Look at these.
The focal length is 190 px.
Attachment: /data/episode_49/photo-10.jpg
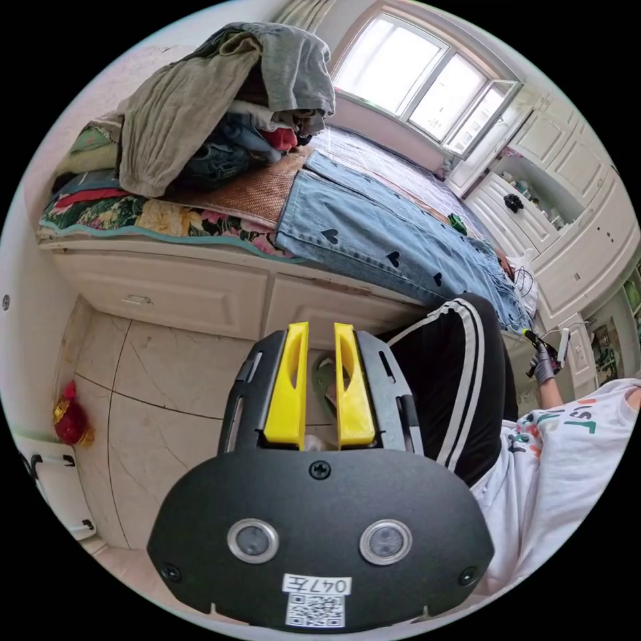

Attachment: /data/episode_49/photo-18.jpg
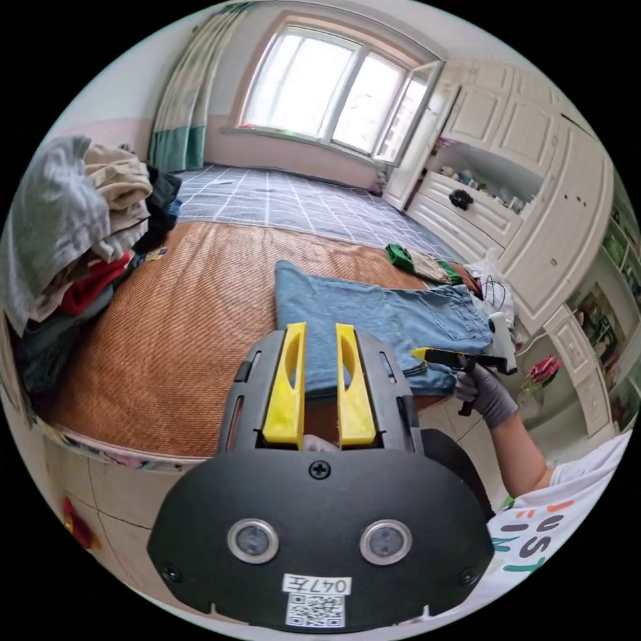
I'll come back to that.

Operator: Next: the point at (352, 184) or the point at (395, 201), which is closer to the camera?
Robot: the point at (395, 201)
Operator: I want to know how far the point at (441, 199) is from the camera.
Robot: 246.6 centimeters
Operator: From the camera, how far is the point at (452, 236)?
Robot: 243.0 centimeters
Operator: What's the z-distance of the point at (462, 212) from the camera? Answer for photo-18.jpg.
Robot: 218.0 centimeters
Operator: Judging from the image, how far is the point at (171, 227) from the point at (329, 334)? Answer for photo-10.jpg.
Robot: 95.4 centimeters
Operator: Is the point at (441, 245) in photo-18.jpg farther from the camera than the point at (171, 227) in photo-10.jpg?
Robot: yes
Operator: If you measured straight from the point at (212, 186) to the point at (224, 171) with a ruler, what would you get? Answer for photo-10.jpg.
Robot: 7.8 centimeters
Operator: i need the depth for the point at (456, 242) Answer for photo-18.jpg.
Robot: 238.4 centimeters
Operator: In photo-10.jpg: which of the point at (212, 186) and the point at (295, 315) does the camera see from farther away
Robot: the point at (295, 315)
